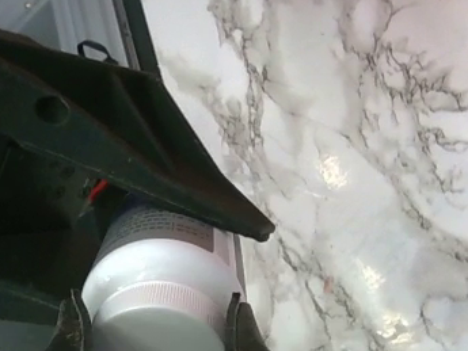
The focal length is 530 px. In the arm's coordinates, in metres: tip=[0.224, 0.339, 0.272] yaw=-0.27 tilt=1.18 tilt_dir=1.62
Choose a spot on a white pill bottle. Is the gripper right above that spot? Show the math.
White pill bottle: pixel (166, 278)
Going straight down, the gripper lands at: (173, 311)
Error right in the image ≈ 0.003 m
Error up in the image ≈ 0.008 m
Image right, in the arm's axes = (cos(yaw), sin(yaw)) = (cos(-0.27), sin(-0.27)) = (0.964, -0.267)
Image up, in the arm's axes = (-sin(yaw), cos(yaw)) = (0.267, 0.964)
Move = error right × image right + error up × image up = 0.003 × (0.964, -0.267) + 0.008 × (0.267, 0.964) = (0.005, 0.007) m
Target = tip + move = (0.224, 0.339) + (0.005, 0.007) = (0.229, 0.346) m
Distance to move = √(0.005² + 0.007²) = 0.009 m
Lined up (within 0.02 m)? 0.009 < 0.02, so yes
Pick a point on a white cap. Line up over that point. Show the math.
White cap: pixel (156, 329)
Going straight down, the gripper lands at: (173, 311)
Error right in the image ≈ 0.005 m (measured in the arm's xy plane; from this camera angle, the point appears left of the landing spot)
Error up in the image ≈ -0.006 m
Image right, in the arm's axes = (cos(yaw), sin(yaw)) = (cos(-0.27), sin(-0.27)) = (0.964, -0.267)
Image up, in the arm's axes = (-sin(yaw), cos(yaw)) = (0.267, 0.964)
Move = error right × image right + error up × image up = 0.005 × (0.964, -0.267) + (-0.006) × (0.267, 0.964) = (0.003, -0.007) m
Target = tip + move = (0.224, 0.339) + (0.003, -0.007) = (0.227, 0.332) m
Distance to move = √(0.003² + (-0.007)²) = 0.008 m
Lined up before moving (within 0.02 m)? 0.008 < 0.02, so yes
